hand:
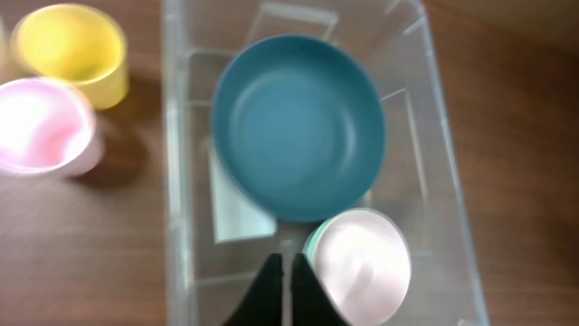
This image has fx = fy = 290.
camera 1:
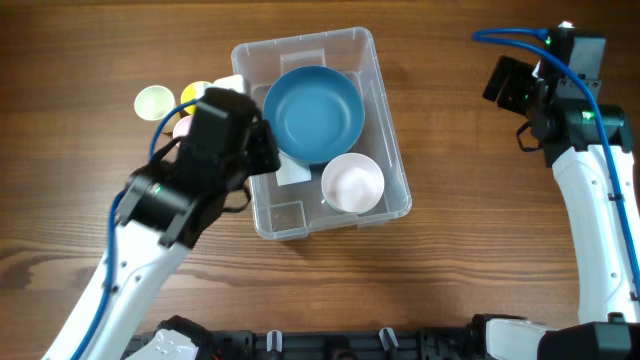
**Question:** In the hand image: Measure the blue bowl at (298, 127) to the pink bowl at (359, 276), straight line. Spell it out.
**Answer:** Twenty centimetres

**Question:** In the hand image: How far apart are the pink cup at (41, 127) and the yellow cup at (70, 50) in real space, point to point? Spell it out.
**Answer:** Eight centimetres

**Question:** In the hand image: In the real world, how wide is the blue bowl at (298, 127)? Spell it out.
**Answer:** Nineteen centimetres

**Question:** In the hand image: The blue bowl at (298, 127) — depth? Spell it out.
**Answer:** Thirty-seven centimetres

